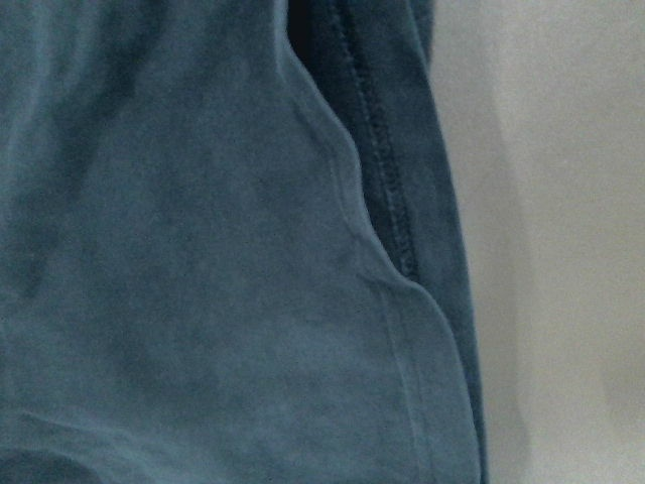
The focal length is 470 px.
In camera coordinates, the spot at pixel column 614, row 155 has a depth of 13.5 centimeters.
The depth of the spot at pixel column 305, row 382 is 17.0 centimeters.
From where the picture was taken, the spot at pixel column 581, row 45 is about 13.2 centimeters away.
